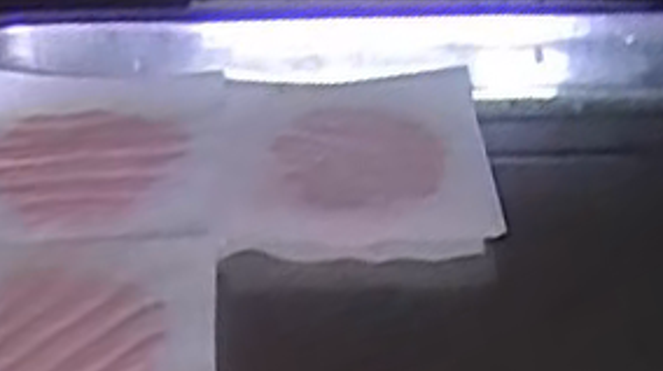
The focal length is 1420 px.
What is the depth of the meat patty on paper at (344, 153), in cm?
61.1
